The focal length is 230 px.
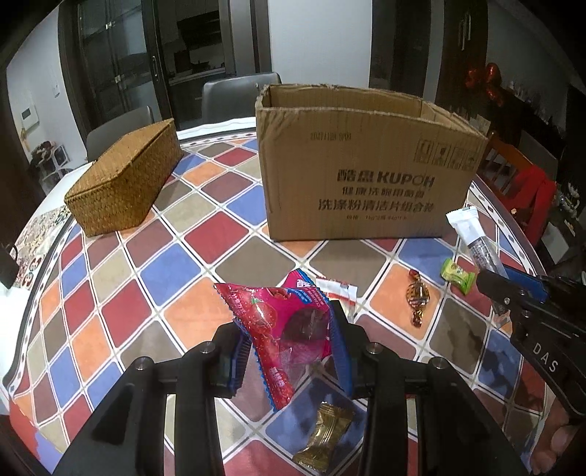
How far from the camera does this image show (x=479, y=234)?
134 millimetres

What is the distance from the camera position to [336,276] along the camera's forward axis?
0.23 meters

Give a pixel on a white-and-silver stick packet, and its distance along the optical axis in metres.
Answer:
[474,240], 0.136 metres

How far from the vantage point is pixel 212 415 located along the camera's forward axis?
0.165 ft

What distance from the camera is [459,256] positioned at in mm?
238

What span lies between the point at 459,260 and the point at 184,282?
0.34 meters

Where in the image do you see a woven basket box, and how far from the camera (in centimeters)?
(126, 183), 25.6 centimeters

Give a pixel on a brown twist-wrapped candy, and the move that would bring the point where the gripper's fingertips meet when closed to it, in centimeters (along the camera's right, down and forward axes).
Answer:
[416,298], offset (12.2, 1.4, 6.0)

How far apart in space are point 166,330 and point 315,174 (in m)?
0.21

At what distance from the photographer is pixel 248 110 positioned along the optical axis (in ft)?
2.84

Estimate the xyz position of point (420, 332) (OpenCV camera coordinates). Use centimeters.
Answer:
(12.7, 8.2, 18.3)

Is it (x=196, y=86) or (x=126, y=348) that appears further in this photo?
(x=196, y=86)

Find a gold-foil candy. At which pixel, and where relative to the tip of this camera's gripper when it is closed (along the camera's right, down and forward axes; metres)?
(324, 438), offset (0.026, 0.110, -0.005)

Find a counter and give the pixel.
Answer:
(110, 315)

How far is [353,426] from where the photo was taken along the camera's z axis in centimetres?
13.5

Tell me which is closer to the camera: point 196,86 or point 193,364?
point 193,364

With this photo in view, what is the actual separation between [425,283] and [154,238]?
354 millimetres

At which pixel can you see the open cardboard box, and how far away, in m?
(366, 165), 0.178 m

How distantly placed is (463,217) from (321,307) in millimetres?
149

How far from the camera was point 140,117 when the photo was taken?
0.61 m

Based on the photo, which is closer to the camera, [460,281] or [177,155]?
[460,281]

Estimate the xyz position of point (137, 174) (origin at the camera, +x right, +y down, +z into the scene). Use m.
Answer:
(-0.239, -0.116, 0.278)

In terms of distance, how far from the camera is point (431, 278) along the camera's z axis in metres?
0.22
